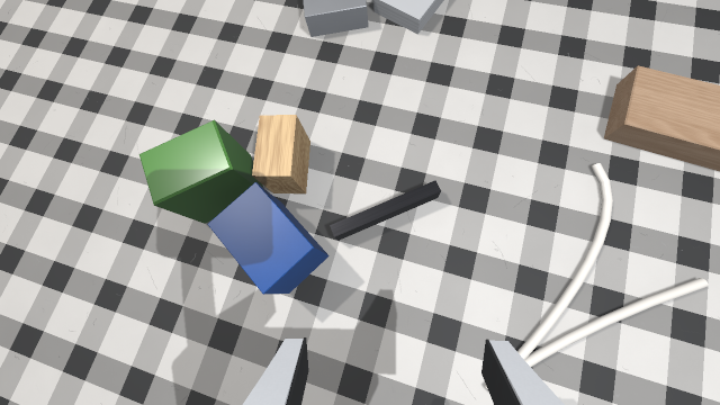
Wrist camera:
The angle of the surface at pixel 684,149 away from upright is 0 degrees.
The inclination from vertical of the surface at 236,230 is 90 degrees.
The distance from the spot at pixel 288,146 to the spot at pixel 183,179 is 3 inches.
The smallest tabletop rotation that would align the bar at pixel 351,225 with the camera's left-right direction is 23 degrees.
